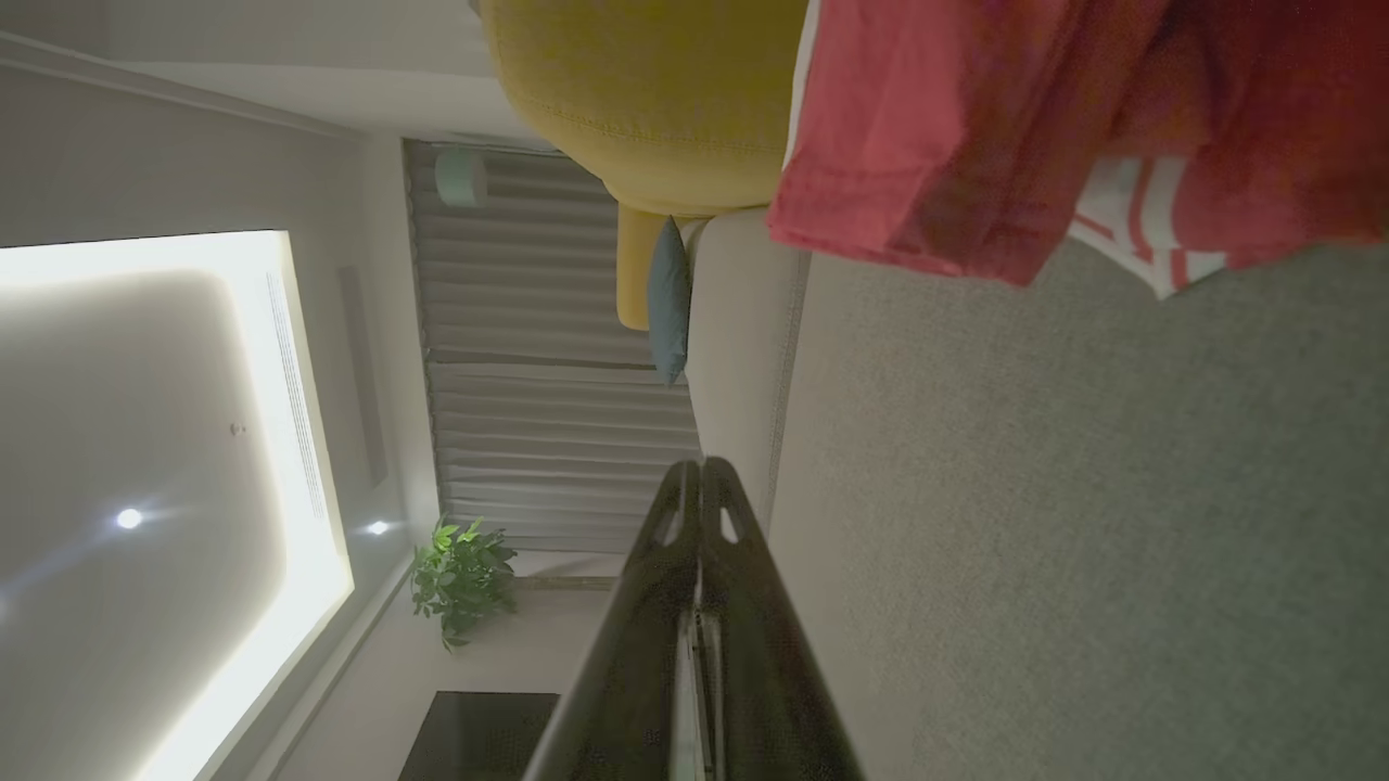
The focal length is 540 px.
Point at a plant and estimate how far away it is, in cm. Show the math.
Location: (461, 579)
Edge pixels: (415, 608), (505, 544)
Apparent size = sqrt((505 - 415)**2 + (608 - 544)**2) = 110 px
Physical size ~ 70.7 cm
Distance = focal length * physical size / apparent size = 540 * 70.7 / 110 = 347.1 cm
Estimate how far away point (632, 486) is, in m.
4.35
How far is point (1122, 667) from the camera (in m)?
0.13
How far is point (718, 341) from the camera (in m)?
0.97
